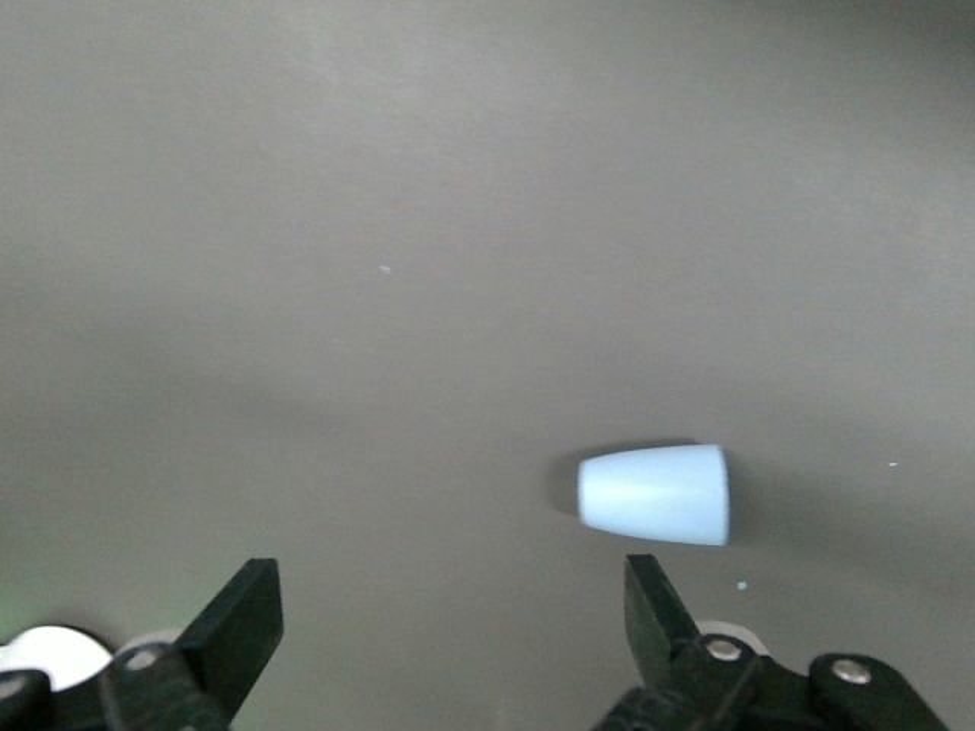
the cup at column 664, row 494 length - 110mm
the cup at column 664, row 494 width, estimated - 70mm
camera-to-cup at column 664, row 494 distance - 444mm
